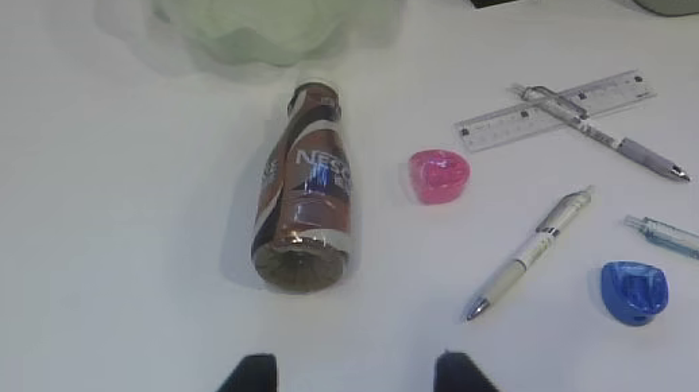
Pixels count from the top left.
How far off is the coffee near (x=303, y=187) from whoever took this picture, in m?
Approximately 0.390 m.

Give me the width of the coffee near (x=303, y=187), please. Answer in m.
Approximately 0.056 m.

